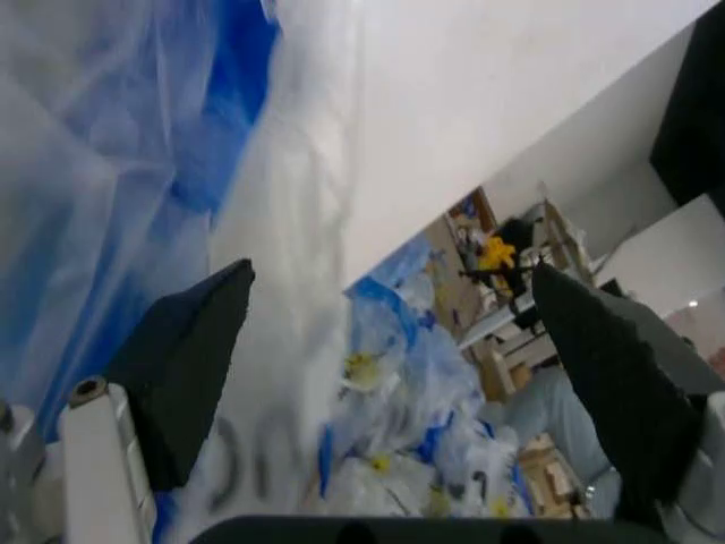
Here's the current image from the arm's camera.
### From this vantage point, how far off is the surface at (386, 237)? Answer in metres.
0.600 metres.

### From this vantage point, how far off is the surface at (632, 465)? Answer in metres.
0.084 metres.

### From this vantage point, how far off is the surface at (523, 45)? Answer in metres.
0.398 metres.

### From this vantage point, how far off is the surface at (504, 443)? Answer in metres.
1.005 metres.

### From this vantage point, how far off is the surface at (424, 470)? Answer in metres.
0.938 metres.

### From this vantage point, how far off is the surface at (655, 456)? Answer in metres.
0.078 metres.

